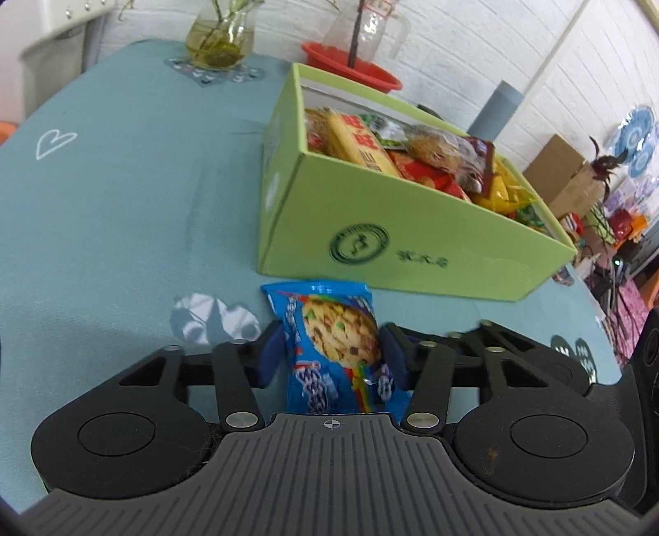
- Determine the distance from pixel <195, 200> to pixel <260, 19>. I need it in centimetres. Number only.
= 46.6
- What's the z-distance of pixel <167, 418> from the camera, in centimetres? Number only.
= 5.6
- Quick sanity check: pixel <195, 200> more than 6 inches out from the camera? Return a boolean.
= true
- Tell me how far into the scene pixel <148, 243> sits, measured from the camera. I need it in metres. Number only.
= 0.166
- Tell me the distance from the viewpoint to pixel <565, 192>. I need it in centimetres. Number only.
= 70.8
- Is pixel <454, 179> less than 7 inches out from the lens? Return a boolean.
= false
